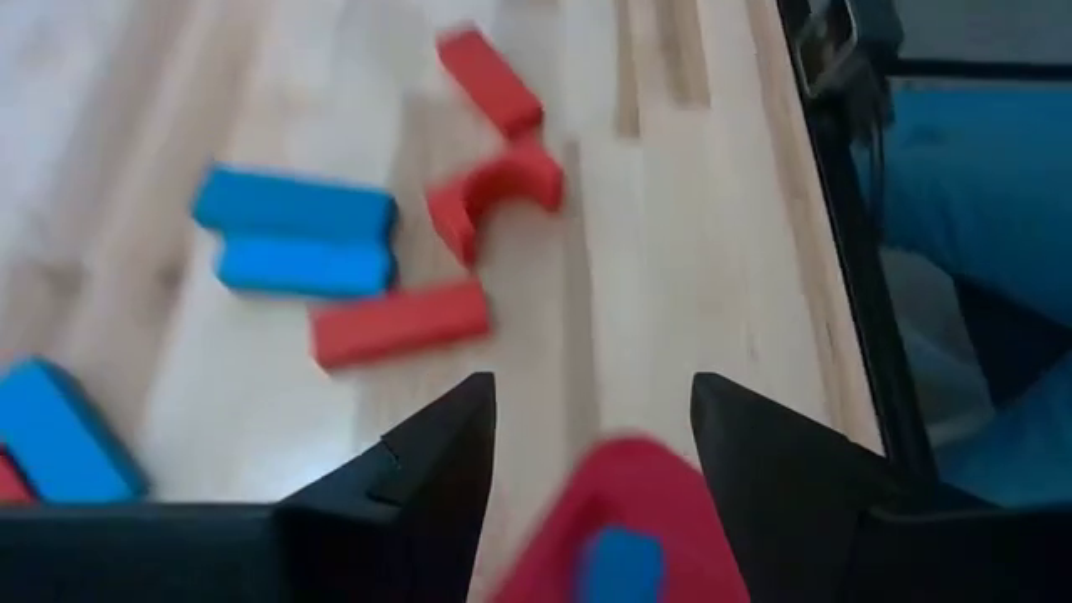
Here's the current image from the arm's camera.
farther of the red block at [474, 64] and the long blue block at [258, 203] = The red block.
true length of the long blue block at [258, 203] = 8.8 cm.
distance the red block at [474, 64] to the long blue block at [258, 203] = 13.4 cm.
